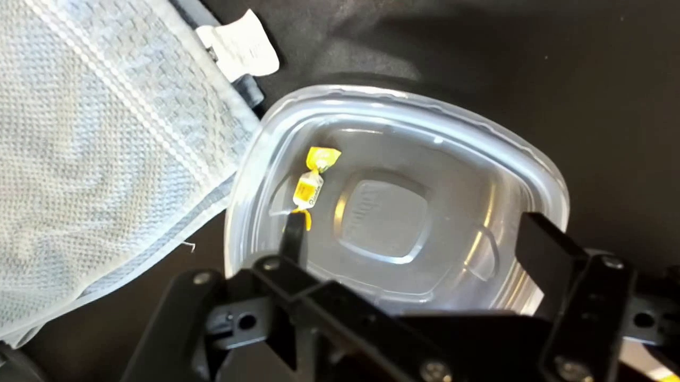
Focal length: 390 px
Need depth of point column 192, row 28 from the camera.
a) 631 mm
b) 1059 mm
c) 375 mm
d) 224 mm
d) 224 mm
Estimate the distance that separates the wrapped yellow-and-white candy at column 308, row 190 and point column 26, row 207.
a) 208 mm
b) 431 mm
a) 208 mm
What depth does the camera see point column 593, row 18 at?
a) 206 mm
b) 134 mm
a) 206 mm
